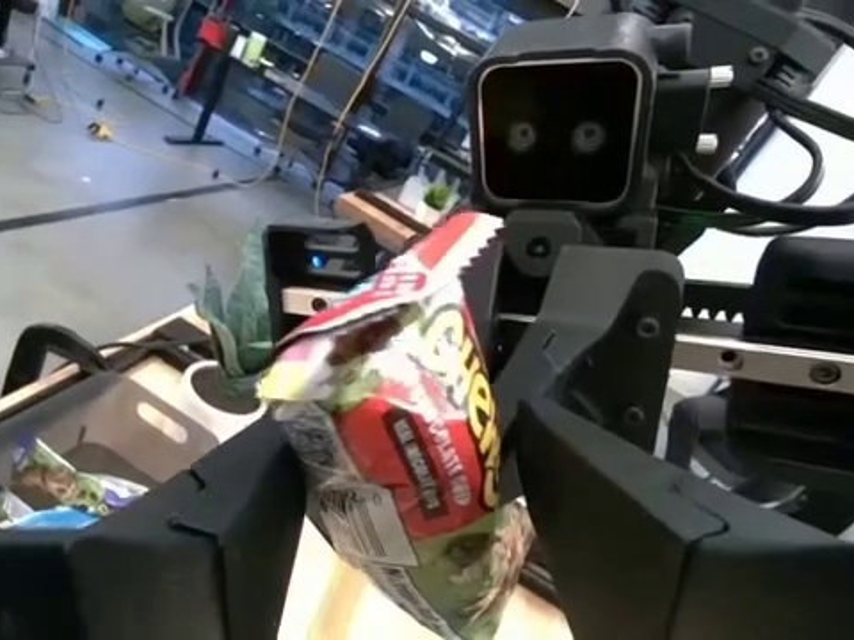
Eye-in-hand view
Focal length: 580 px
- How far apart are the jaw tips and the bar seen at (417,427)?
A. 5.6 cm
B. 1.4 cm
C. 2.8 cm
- C
